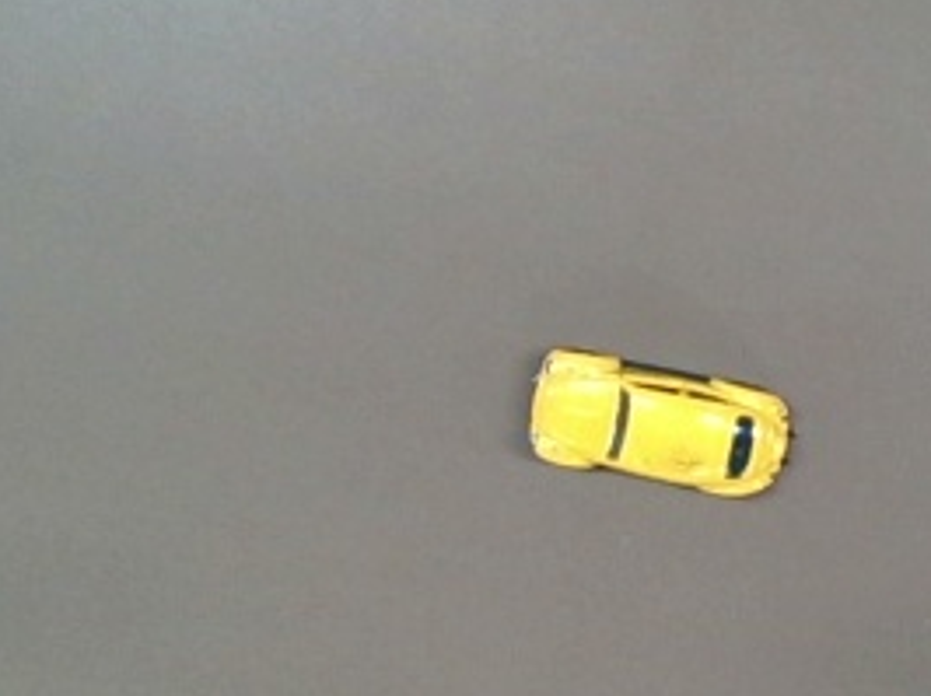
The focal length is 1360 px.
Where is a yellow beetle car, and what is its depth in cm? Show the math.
Location: (631, 417)
Opposite edges: (532, 400), (786, 448)
Size in the image = sqrt((786 - 532)^2 + (448 - 400)^2) = 258 px
Real size ≈ 10.4 cm
Distance from the camera = focal length * real size / size in the image = 1360 * 10.4 / 258 = 54.8 cm
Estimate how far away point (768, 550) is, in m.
0.578
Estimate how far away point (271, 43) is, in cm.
56.6
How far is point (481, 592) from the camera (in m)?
0.588
